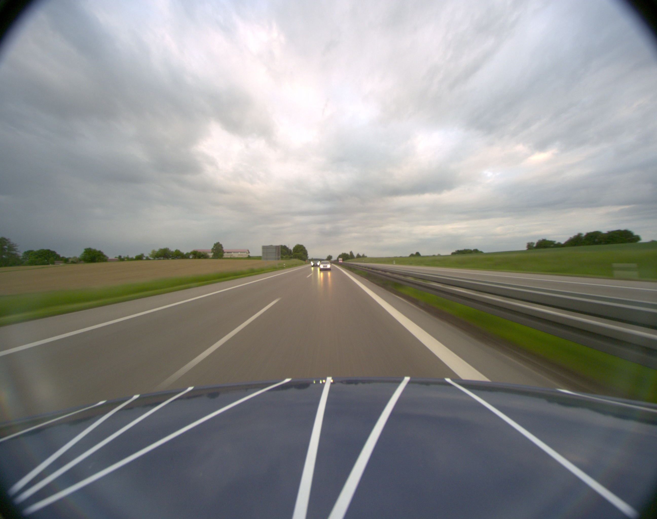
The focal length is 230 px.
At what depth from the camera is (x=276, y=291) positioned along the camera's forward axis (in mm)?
12669

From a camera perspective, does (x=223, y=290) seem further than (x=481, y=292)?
Yes

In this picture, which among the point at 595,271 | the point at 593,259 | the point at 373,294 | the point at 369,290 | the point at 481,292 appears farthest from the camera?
the point at 593,259

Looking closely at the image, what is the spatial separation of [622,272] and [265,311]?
71.9 ft

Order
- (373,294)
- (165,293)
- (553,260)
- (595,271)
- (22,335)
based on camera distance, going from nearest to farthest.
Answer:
(22,335) < (373,294) < (165,293) < (595,271) < (553,260)

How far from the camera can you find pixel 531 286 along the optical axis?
1373 centimetres

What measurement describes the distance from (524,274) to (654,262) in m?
7.44

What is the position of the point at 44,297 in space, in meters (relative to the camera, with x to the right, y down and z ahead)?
(-11.51, 1.44, 9.31)

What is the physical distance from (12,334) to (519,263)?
1465 inches

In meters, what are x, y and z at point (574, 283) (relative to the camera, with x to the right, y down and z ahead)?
(15.31, 1.33, 14.45)

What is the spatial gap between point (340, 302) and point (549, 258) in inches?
1213

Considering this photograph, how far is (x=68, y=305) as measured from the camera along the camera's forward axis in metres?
9.83

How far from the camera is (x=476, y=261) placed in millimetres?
35929

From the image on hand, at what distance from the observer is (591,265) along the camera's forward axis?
20549mm

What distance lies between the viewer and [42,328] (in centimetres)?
659

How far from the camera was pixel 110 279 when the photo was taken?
66336 mm

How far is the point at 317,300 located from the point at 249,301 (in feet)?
9.77

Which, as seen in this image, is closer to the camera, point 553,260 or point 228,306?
point 228,306

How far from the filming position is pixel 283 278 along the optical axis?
21.3 m

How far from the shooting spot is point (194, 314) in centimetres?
756

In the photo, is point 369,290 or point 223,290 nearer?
point 369,290

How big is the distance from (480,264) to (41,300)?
132ft

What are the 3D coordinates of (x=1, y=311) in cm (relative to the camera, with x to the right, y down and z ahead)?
(-1118, 167, 785)
